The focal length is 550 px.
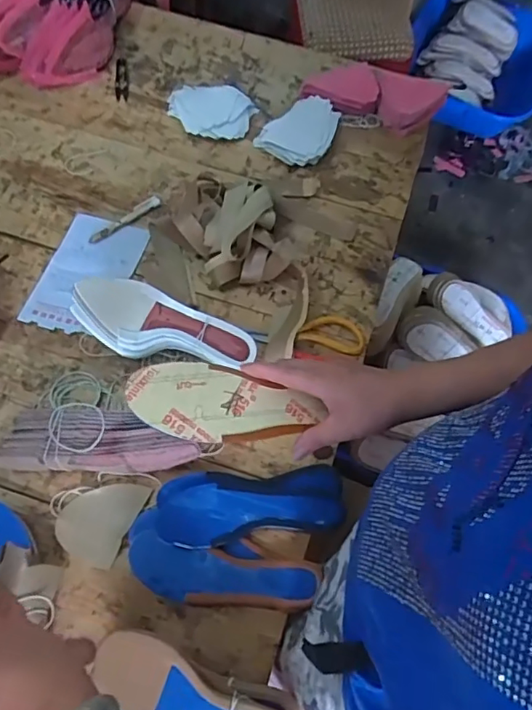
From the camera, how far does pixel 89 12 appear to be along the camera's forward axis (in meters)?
0.982

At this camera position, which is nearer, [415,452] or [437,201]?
[415,452]

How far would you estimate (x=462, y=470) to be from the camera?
318 mm

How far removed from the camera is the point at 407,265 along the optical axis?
1.336m

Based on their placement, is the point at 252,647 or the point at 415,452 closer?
the point at 415,452

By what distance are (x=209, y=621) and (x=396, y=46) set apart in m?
1.472

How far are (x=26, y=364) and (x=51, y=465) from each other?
178 millimetres

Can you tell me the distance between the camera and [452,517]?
27.4 cm

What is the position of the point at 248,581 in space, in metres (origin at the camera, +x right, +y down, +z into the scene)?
(-0.022, 0.278, 0.669)

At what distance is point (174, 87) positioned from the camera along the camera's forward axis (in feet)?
3.440

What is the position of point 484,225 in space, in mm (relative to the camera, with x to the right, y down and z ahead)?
(750, -443, 1870)

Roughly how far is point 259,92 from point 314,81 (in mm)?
109

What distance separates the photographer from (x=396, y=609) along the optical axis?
0.319 metres

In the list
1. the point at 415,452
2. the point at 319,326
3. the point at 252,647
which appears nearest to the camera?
the point at 415,452

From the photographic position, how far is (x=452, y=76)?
2026 millimetres

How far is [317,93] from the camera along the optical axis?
1.015m

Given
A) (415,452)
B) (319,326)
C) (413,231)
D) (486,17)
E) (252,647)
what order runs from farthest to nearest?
(486,17) > (413,231) > (319,326) > (252,647) > (415,452)

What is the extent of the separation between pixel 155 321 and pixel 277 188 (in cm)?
35.4

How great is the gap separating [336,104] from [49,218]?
21.59 inches

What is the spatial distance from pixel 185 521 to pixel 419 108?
0.826 metres

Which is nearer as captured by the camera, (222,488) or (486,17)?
(222,488)

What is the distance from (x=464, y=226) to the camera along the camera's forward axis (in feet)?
6.103

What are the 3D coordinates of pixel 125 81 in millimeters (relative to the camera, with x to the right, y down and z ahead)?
(-264, -515, 1057)
